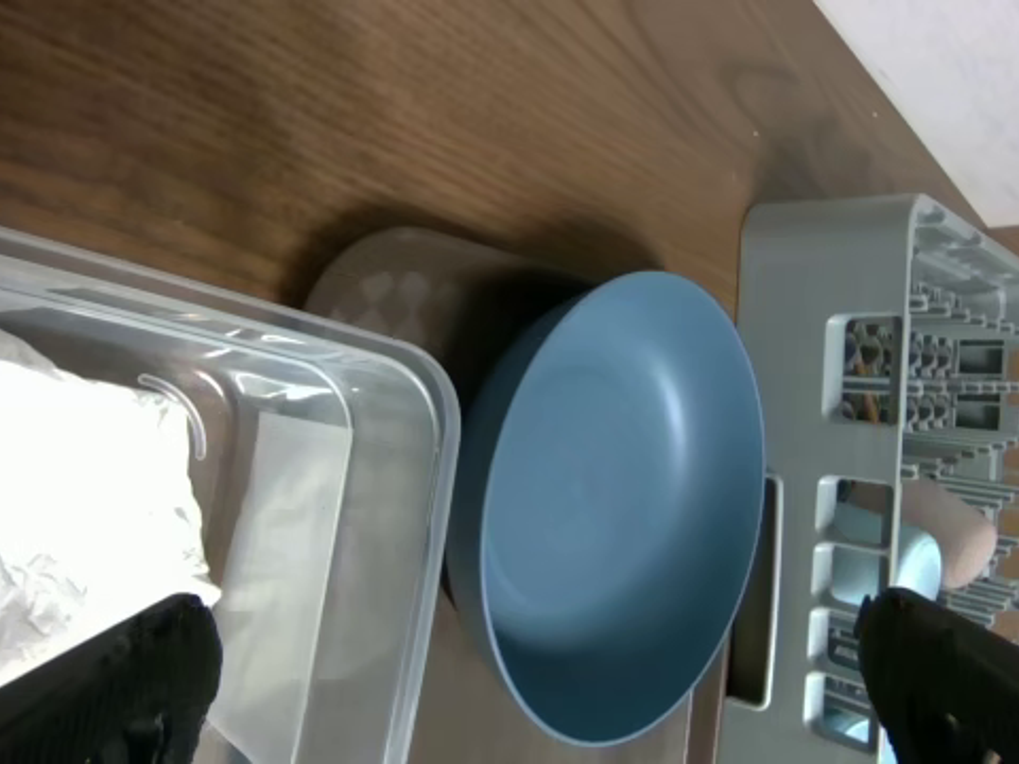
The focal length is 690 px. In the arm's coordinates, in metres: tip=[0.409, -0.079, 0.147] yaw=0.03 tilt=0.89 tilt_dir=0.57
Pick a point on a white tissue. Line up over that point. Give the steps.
White tissue: at (26, 521)
Going straight down, the gripper lands at: (169, 487)
Error right in the picture: about -0.034 m
Error up in the picture: about -0.002 m
Picture right, in the arm's axes = (cos(yaw), sin(yaw)) = (cos(0.03), sin(0.03)) = (1.000, 0.030)
Picture up, in the arm's axes = (-sin(yaw), cos(yaw)) = (-0.030, 1.000)
Move = error right * picture right + error up * picture up = -0.034 * (1.000, 0.030) + (-0.002) * (-0.030, 1.000) = (-0.034, -0.003) m
New position = tip + move = (0.409, -0.079) + (-0.034, -0.003) = (0.375, -0.082) m
Length of the move = sqrt((-0.034)^2 + (-0.003)^2) = 0.034 m
Already lined up (within 0.02 m)? 0.034 >= 0.02, so no
